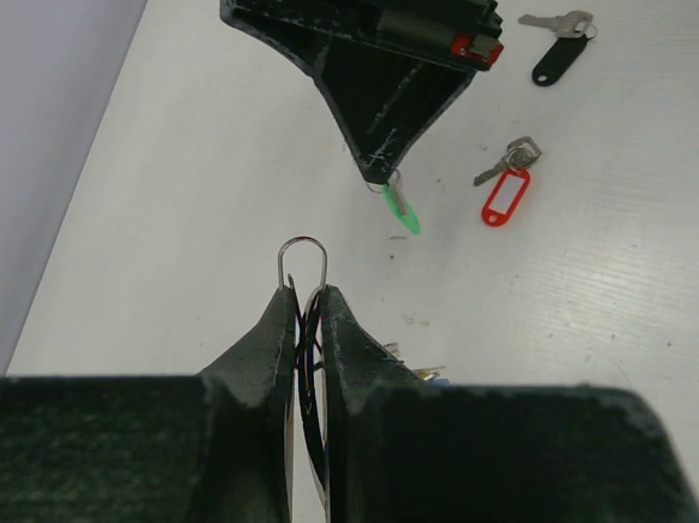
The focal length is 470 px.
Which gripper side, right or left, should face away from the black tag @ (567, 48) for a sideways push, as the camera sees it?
left
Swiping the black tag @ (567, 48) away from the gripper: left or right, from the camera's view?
right
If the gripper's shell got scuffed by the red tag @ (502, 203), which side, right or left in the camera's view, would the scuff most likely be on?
right
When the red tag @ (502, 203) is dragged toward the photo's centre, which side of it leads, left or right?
left
